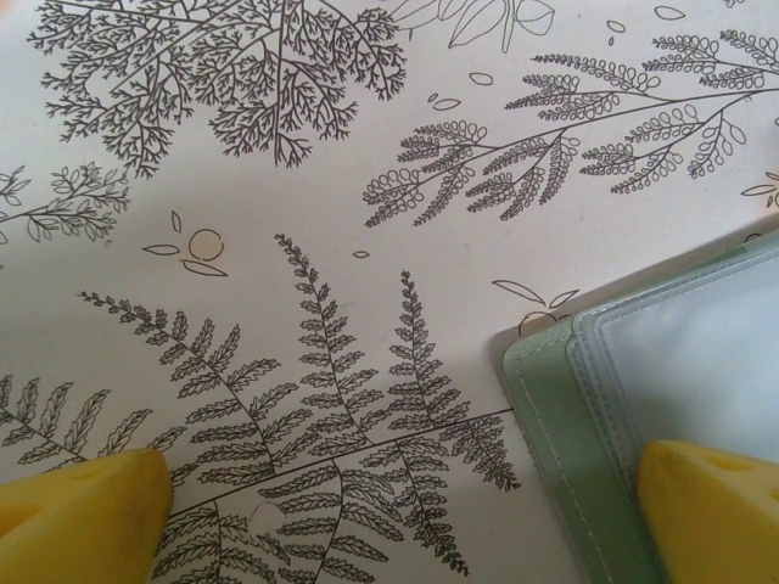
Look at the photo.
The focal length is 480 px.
- Sideways distance, fingertips to the sage-green card holder located at [645, 368]? Answer in mm. Format: JSON Count right as positive.
- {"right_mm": 51}
- By how much should the gripper move forward to bring its tips level with the sage-green card holder located at [645, 368]? Answer in mm. Format: JSON
- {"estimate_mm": 12}
- I'm the arm. In my wrist camera, how far is the sage-green card holder located at [645, 368] above or below where I'm pointing? Answer in mm. Format: JSON Positive means up.
- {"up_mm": 15}
